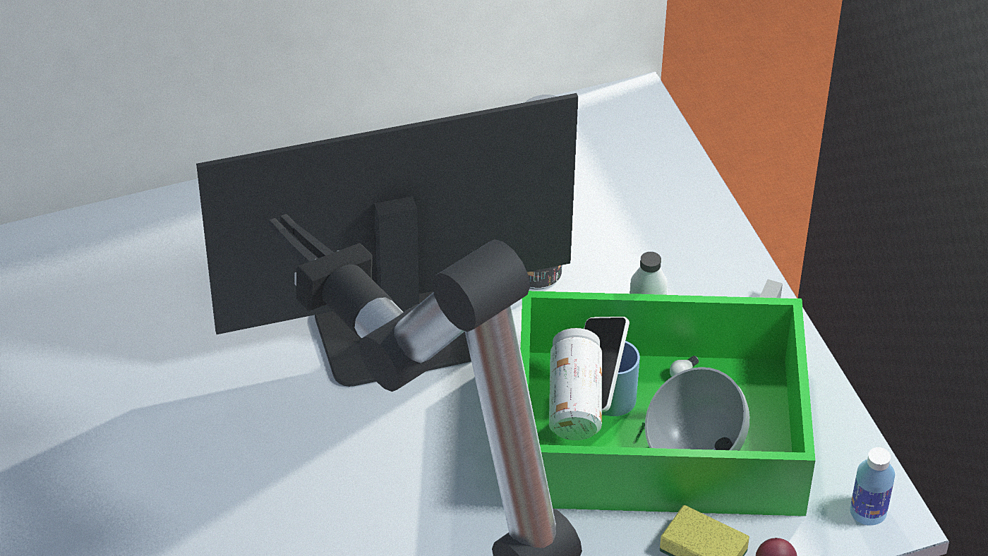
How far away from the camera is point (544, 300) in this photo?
3.296 m

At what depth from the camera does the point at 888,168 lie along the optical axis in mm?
3873

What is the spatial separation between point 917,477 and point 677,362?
36.17 inches

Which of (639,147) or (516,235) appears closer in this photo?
(516,235)

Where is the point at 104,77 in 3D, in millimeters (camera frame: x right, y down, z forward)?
(-580, -298, 3427)

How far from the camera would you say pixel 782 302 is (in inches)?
129.49

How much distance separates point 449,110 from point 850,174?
767 mm

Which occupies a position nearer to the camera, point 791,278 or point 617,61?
point 617,61

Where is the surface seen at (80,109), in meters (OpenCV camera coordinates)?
(-0.620, -0.253, 3.452)

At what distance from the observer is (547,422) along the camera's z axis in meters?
3.282

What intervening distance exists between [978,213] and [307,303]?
1191 mm

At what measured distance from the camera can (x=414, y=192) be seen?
3.202 m

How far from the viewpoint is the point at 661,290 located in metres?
3.314

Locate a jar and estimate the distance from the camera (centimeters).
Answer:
(575, 384), 313.4 centimeters

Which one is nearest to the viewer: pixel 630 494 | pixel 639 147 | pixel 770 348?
pixel 630 494

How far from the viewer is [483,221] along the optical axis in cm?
328.2

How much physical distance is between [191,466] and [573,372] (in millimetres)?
554

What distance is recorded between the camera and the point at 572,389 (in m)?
3.131

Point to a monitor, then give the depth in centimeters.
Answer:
(390, 210), 318.3 centimeters
